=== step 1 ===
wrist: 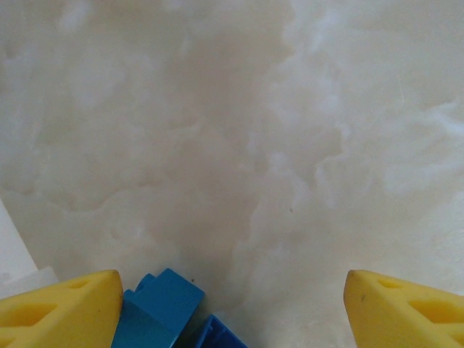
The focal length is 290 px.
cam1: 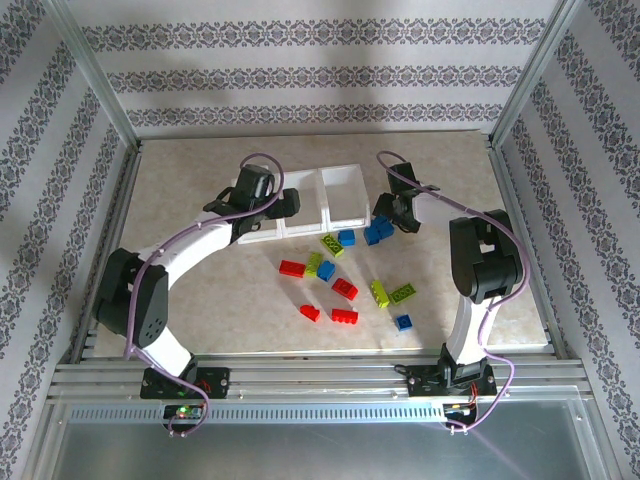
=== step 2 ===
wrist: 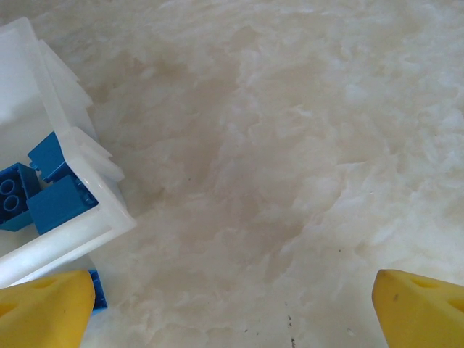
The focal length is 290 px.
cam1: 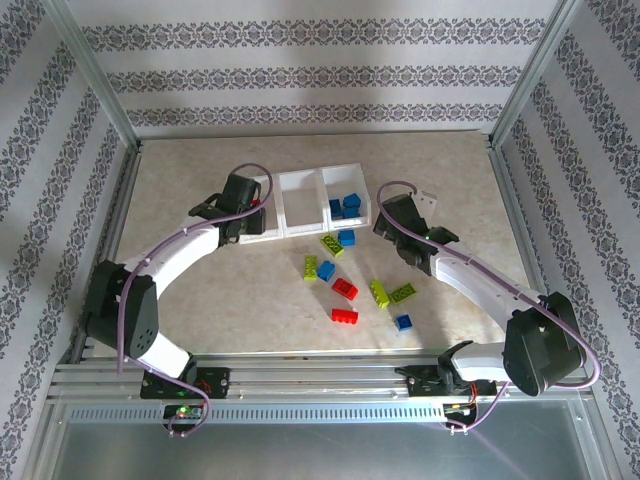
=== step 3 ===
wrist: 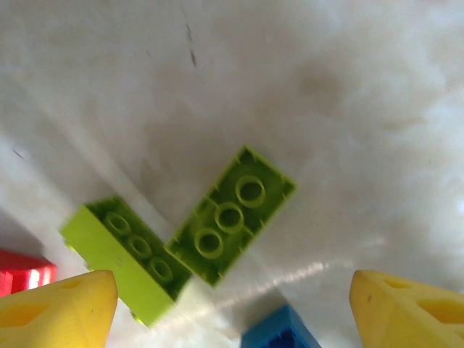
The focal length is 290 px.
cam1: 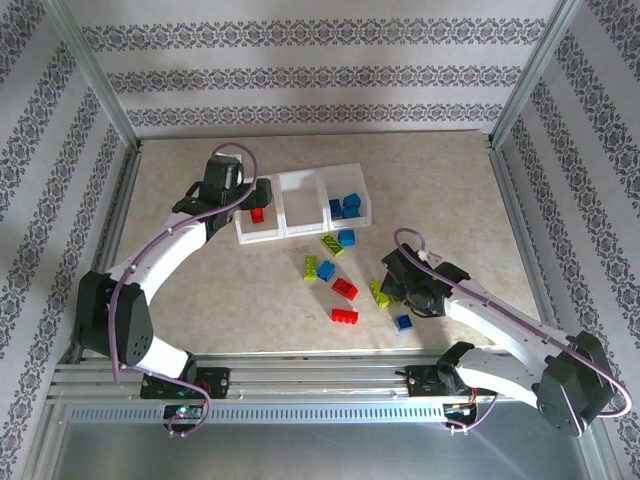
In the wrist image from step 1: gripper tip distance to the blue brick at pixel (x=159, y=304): 2.8 centimetres
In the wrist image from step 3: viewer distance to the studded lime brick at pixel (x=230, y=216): 13.9 centimetres
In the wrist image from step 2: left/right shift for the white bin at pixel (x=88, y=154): left: 9.6 centimetres
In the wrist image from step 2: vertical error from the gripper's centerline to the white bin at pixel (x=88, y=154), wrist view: up: 0.4 centimetres
